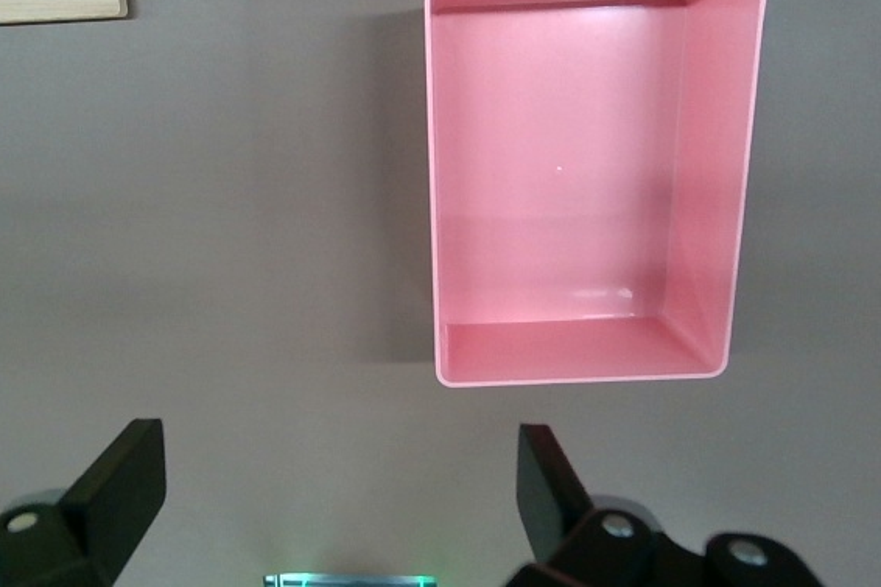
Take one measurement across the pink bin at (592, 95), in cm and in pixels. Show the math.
Physical size ≈ 25.4 cm
Edge pixels: (431, 181), (746, 171)
Size in the image = √((746 - 431)² + (181 - 171)²) = 315 px
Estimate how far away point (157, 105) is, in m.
0.55
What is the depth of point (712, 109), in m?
0.49
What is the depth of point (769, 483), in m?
0.63
